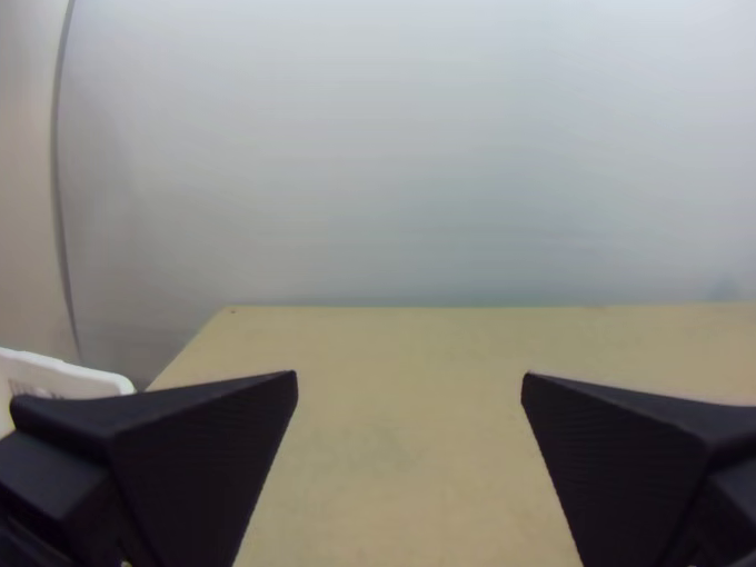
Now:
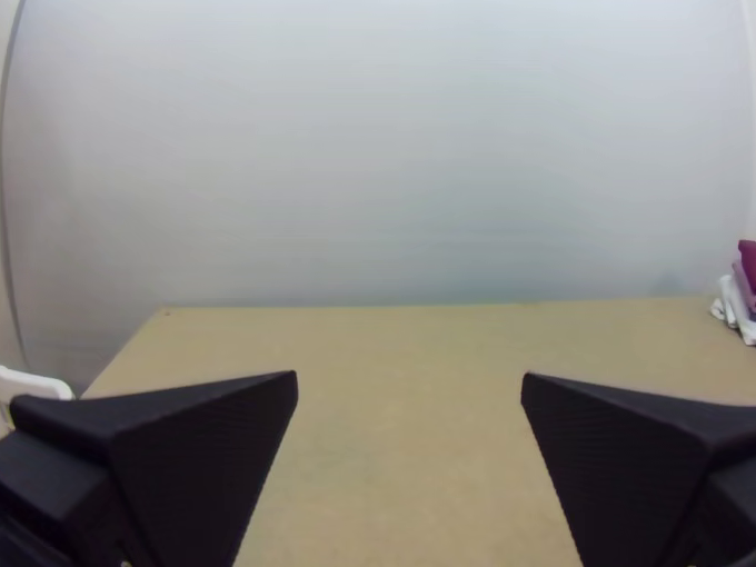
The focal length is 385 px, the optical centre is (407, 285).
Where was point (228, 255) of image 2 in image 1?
[293, 254]
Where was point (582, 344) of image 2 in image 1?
[644, 348]
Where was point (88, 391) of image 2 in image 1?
[151, 387]
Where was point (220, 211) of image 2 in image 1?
[285, 211]
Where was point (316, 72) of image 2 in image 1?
[379, 74]
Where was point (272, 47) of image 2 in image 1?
[334, 49]
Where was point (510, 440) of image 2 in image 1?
hidden
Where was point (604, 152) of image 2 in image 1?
[663, 155]
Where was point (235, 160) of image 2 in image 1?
[300, 161]
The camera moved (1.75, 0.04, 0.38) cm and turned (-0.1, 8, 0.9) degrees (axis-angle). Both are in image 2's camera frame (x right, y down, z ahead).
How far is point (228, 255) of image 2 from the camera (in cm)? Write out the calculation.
Same point in image 1: (293, 254)
Lens distortion: too large to triangulate
Depth ≈ 53.7 cm
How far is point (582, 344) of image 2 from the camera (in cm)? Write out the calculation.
Same point in image 1: (644, 348)
Lens distortion: too large to triangulate
Depth ≈ 44.3 cm
